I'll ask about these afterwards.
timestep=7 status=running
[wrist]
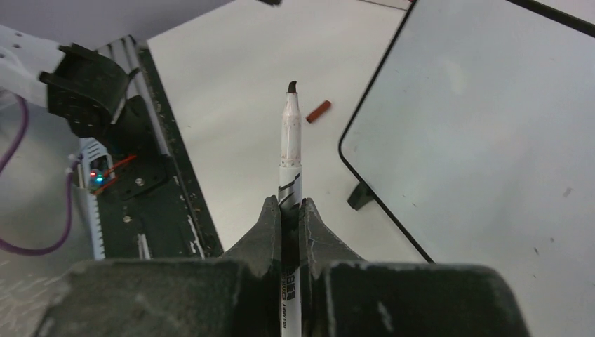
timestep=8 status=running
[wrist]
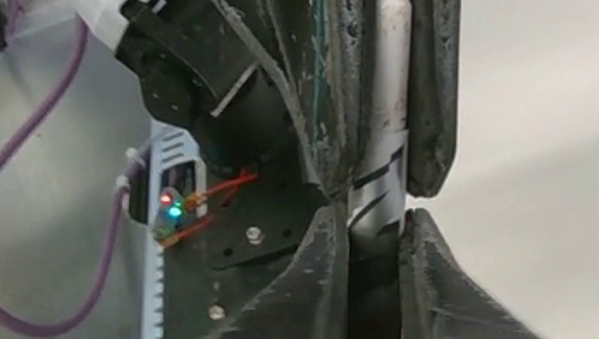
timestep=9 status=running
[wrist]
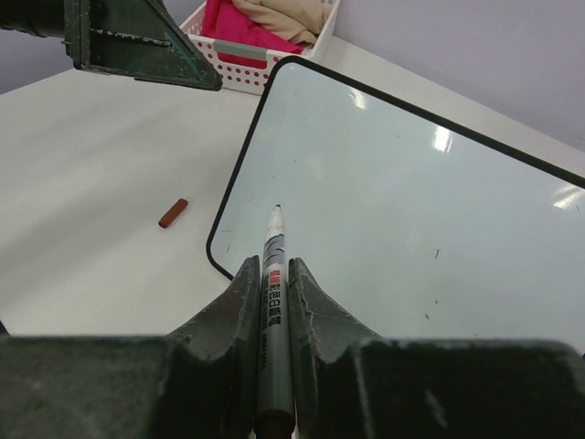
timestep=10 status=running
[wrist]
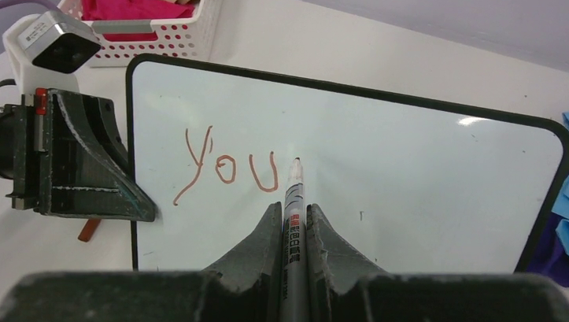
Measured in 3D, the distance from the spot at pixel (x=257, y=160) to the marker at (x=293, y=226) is 13 centimeters.
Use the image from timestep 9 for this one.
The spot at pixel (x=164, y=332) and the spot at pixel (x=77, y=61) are 24 centimeters apart.
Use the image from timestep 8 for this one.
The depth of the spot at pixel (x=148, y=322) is 48 centimeters.
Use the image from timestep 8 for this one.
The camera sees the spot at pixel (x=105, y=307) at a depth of 51 centimeters.
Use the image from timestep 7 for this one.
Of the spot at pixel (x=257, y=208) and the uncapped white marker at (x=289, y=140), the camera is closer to the uncapped white marker at (x=289, y=140).
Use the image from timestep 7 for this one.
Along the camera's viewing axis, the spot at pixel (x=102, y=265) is 3 centimeters out.
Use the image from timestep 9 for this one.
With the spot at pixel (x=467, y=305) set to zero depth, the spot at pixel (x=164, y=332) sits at 9 centimeters.
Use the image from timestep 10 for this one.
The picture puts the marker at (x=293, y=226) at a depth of 13 centimeters.
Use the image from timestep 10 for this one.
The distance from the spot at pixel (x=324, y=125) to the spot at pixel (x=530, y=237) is 15 centimeters.
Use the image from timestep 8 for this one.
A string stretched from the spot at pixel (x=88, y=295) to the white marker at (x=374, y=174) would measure 43 centimeters.
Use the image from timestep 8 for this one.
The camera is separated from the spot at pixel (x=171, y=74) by 43 centimeters.
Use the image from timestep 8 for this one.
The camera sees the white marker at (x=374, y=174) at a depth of 12 centimeters.
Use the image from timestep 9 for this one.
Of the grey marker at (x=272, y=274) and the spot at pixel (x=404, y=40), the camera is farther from the spot at pixel (x=404, y=40).
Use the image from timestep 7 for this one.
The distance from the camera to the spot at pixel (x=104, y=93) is 35 centimeters.
